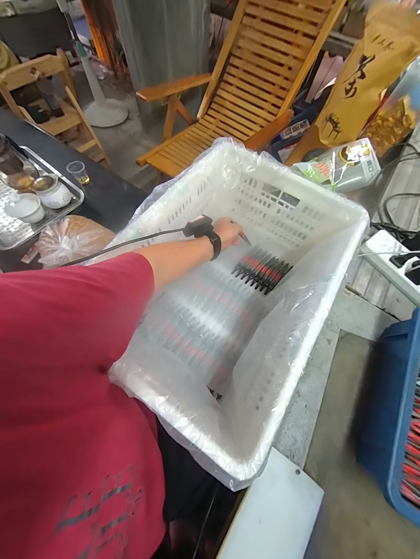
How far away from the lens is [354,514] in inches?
10.96

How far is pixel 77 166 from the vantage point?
0.61 m

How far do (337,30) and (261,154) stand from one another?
120.9cm

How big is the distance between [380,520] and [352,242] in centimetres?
41.7

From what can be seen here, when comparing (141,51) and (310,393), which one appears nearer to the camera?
(310,393)

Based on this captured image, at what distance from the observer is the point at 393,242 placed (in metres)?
0.43

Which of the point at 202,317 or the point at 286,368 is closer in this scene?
the point at 286,368

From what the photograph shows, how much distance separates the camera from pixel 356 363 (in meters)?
0.35

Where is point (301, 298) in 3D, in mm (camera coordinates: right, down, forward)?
(157, 33, 334)

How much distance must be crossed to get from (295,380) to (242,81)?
1.40m

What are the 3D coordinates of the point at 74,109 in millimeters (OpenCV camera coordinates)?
(-808, -1009, 1149)

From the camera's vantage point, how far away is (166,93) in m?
0.86

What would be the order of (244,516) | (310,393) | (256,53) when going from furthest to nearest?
(256,53) → (310,393) → (244,516)

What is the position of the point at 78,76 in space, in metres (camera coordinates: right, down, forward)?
(-1.142, -1.765, 1.676)

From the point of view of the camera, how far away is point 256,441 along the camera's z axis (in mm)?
231

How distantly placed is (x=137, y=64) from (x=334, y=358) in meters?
1.67

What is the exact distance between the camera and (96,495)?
0.17m

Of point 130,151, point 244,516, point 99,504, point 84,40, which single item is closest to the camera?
point 99,504

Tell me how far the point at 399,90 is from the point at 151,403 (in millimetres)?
1152

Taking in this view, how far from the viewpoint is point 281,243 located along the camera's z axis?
0.56 m

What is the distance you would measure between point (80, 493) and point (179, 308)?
1.239ft

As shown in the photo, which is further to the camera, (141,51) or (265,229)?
(141,51)

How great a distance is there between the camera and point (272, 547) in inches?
9.93
